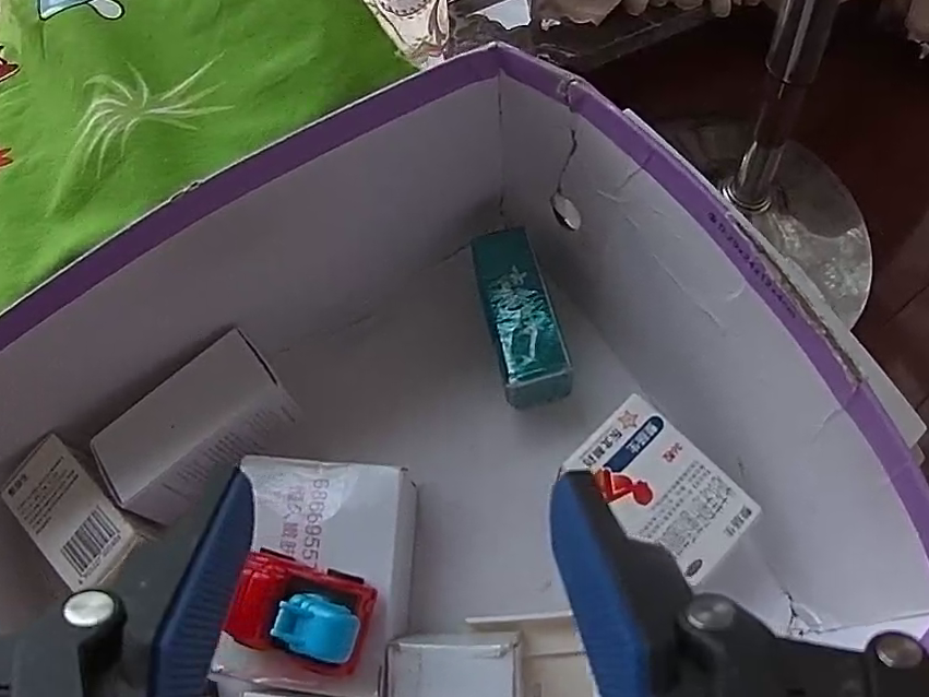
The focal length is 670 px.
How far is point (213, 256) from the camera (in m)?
0.24
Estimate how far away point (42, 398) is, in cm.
24.5
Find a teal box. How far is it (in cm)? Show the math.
Position in the image: (521, 319)
Endpoints: (499, 229), (545, 404)
Size in pixels = sqrt((545 - 499)^2 + (404 - 229)^2) = 181 px
Actual size ≈ 7.7 cm
Depth = focal length * actual size / size in pixels = 670 * 7.7 / 181 = 28.5 cm
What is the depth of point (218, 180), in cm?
21.8
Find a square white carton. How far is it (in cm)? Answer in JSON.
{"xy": [455, 690], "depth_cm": 19.9}
